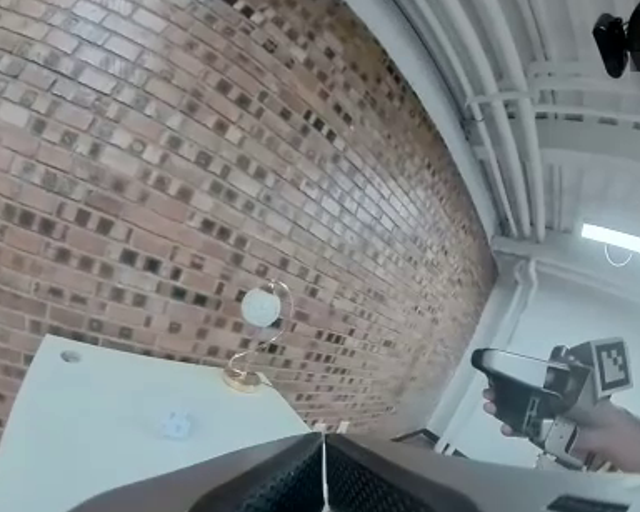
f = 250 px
The surface at 365,152 from the surface at 350,259, distance?
About 510 millimeters.
Along the viewing direction, how far away is the surface at 429,374?
About 2250 millimeters.
Work out how far the surface at 185,401 is from the camera's viewpoint.
About 583 millimeters.
